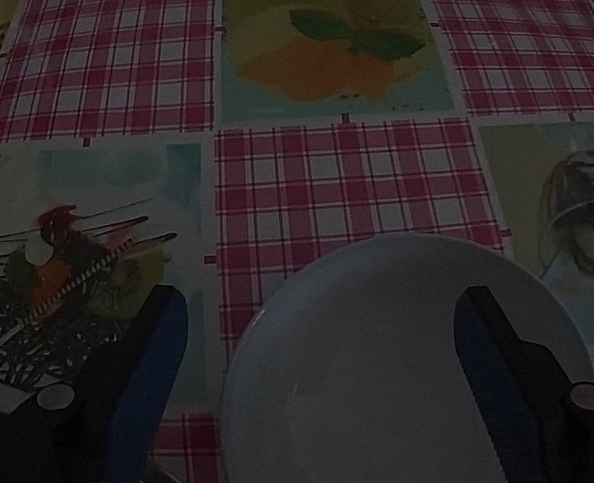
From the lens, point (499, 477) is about 15.1 cm away.
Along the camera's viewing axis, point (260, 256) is 21.1 cm out.
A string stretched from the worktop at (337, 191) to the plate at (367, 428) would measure 10.3 cm.
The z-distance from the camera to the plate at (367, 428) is 16.3 cm.
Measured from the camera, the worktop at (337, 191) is 22.3 cm away.
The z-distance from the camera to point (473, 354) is 10.7 cm.
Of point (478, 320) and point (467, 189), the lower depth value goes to point (478, 320).
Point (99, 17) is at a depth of 25.5 cm.
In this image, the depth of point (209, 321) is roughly 20.1 cm.
